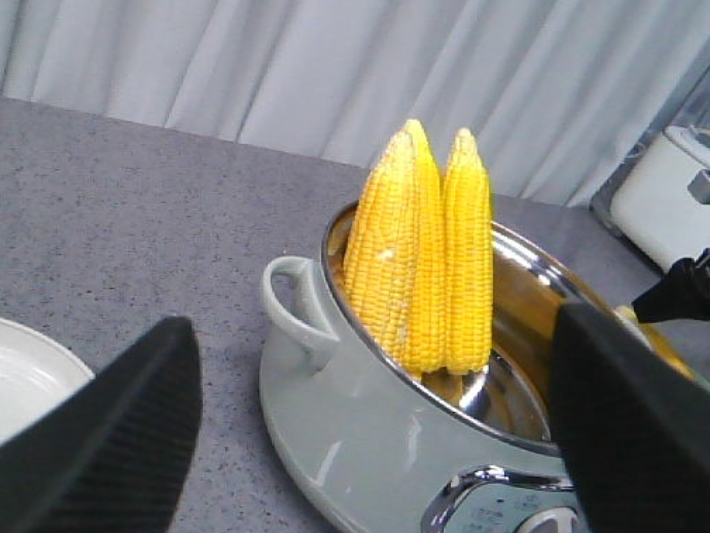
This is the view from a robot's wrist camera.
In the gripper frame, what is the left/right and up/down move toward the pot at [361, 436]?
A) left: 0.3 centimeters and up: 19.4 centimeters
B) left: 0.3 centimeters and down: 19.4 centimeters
B
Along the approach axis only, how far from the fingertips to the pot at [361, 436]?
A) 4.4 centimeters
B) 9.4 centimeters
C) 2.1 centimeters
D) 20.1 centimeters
D
